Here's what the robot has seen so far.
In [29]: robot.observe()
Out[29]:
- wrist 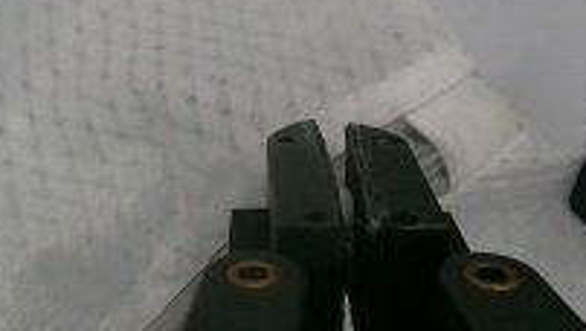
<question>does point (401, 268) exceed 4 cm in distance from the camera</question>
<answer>Yes</answer>
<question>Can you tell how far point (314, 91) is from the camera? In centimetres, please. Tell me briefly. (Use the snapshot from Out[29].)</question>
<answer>Depth: 16.6 cm.</answer>
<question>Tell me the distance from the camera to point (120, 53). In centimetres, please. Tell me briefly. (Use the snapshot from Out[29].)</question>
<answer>About 15.4 cm from the camera.</answer>
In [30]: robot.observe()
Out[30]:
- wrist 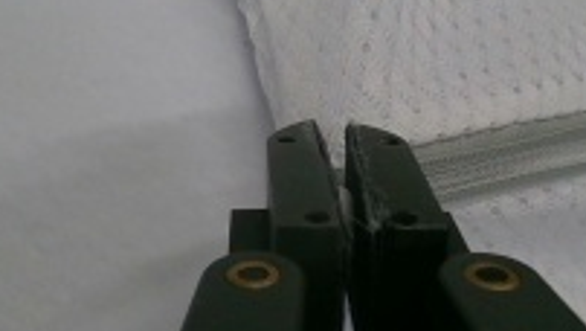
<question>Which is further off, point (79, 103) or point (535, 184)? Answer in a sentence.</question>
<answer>That would be point (535, 184).</answer>
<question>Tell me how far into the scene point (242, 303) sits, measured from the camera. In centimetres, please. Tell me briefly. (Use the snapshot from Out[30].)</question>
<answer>About 7.0 cm.</answer>
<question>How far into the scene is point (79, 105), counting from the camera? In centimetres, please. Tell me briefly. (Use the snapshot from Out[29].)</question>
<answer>Depth: 13.7 cm.</answer>
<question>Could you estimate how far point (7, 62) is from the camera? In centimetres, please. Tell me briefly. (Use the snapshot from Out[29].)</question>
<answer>Maybe 13.4 cm.</answer>
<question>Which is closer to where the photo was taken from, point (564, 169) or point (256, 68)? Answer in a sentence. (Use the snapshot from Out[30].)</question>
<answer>Point (256, 68) is closest.</answer>
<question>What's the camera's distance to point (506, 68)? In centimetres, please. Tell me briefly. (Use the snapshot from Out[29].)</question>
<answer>22.7 cm.</answer>
